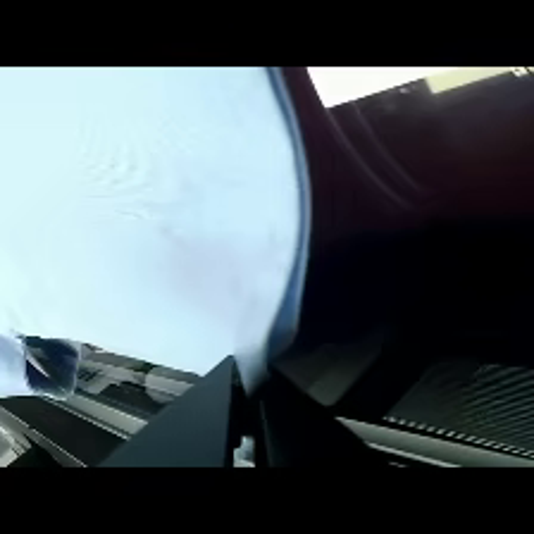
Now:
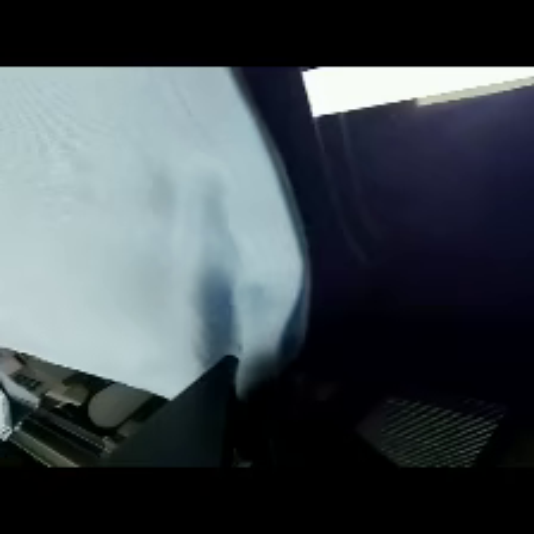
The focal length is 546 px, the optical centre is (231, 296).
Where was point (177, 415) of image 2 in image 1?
on the gripper
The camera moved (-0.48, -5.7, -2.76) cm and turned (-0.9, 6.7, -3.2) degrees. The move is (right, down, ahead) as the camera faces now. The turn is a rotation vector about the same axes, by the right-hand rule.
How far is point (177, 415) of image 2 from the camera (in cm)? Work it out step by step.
Same point in image 1: it moves with the camera, so can't triangulate
Estimated depth ≈ 14.3 cm
